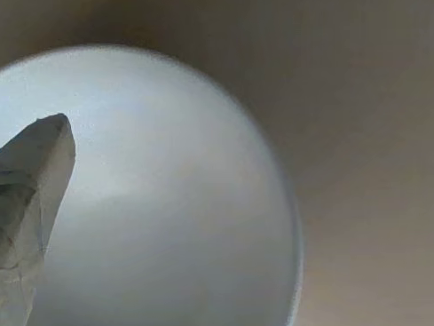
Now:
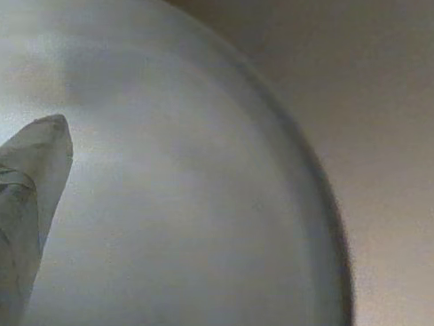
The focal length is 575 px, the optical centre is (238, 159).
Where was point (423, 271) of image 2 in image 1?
[383, 226]
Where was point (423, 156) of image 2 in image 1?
[372, 142]
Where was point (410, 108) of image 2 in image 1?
[358, 109]
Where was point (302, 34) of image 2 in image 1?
[274, 68]
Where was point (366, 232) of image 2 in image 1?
[334, 201]
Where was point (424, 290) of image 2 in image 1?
[385, 241]
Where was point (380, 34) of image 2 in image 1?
[330, 62]
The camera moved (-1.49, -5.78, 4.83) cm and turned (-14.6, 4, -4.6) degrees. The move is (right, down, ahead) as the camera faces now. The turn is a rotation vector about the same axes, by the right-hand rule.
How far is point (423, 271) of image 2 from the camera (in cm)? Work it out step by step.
Match in image 1: (383, 226)
Lens distortion: small
Corrected for the turn = (383, 226) rotated by (14.6, -4, 4.6) degrees = (341, 89)
Disparity in y = 89 - 271 = -182 px
Pixels from centre = 89 - 159 = -70 px
Depth = (focal length * move down - pixels from centre * move ahead) / disparity = (575 * (-5.78) - (-70) * 4.83) / (-182) = (-3323.5 - (-338.1)) / (-182) = -2985.4 / (-182) = 16.4 cm
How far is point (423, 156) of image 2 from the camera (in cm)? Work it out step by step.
Match in image 1: (372, 142)
Lens distortion: small
Corrected for the turn = (372, 142) rotated by (14.6, -4, 4.6) degrees = (341, 2)
Disparity in y = 2 - 156 = -154 px
Pixels from centre = 2 - 159 = -157 px
Depth = (focal length * move down - pixels from centre * move ahead) / disparity = (575 * (-5.78) - (-157) * 4.83) / (-154) = (-3323.5 - (-758.31)) / (-154) = -2565.19 / (-154) = 16.7 cm
